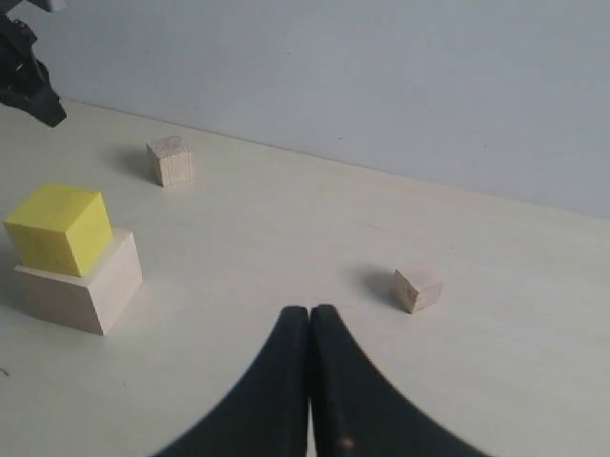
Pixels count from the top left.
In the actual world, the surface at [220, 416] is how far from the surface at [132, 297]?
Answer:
50.1 cm
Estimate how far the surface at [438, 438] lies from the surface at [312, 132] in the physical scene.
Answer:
70.9 cm
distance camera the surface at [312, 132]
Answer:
75.5 cm
